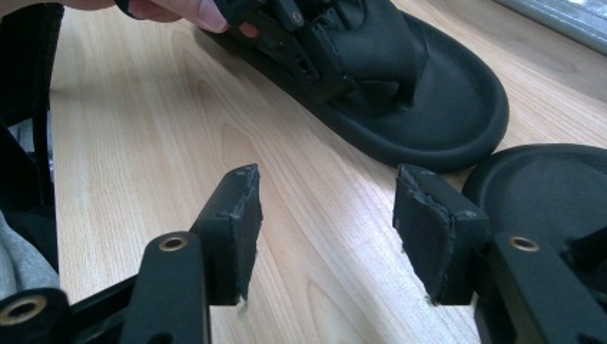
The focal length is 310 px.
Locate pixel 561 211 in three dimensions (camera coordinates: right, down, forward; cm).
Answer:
(11.8, 1.8, 14.1)

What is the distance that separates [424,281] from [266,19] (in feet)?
0.408

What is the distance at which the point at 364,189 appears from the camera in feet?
0.601

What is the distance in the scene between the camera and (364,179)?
7.35 inches

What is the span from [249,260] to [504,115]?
172 mm

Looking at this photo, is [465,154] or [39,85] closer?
[465,154]

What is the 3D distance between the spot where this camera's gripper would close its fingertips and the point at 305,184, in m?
0.079

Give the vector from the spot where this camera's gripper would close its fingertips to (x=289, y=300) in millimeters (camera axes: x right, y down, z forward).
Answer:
(-15, 58, 44)

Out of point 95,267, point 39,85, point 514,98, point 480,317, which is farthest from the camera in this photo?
point 39,85

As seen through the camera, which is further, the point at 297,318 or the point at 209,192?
the point at 209,192

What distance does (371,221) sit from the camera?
172 mm

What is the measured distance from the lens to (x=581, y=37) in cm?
21.6

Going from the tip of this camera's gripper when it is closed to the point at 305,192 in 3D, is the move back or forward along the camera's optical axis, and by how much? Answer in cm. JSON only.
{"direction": "forward", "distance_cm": 7.5}

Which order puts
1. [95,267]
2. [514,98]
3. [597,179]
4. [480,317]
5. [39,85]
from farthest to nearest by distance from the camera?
1. [39,85]
2. [514,98]
3. [95,267]
4. [597,179]
5. [480,317]

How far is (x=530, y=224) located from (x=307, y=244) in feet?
0.350

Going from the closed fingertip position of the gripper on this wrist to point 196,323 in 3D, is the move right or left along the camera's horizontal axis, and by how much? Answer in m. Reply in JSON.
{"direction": "left", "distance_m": 0.026}

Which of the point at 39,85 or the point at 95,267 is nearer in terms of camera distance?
the point at 95,267

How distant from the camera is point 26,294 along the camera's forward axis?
0.182ft

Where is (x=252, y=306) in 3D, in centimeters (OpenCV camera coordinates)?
(-2.5, 6.8, 15.7)

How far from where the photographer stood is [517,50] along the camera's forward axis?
22.5cm

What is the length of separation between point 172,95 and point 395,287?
0.219 meters

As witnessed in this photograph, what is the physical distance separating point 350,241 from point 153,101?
0.196 meters

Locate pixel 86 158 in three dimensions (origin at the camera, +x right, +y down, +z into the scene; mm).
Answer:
(-161, -10, 231)

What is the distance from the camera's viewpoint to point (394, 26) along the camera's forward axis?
0.170 metres

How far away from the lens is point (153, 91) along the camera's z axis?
26.1cm

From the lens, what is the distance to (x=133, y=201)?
20.3 centimetres

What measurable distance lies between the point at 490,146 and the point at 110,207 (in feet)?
0.772
